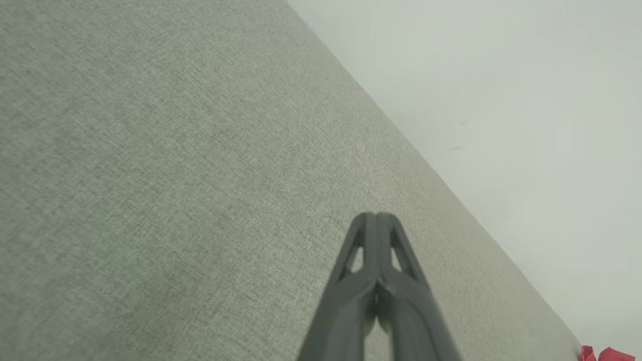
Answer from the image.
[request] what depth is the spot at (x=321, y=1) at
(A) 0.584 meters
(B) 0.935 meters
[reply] (A)
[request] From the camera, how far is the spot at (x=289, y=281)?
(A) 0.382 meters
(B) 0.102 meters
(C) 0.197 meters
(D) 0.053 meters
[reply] (C)
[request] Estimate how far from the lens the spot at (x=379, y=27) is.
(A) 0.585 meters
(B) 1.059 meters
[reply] (A)
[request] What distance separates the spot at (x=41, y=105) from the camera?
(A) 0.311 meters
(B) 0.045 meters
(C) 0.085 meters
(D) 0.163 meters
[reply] (D)
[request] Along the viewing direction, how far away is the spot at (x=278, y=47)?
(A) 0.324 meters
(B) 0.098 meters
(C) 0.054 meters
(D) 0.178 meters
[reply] (A)
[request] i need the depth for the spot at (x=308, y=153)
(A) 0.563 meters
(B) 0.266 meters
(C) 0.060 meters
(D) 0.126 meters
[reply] (B)
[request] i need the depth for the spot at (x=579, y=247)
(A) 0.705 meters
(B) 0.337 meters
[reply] (A)
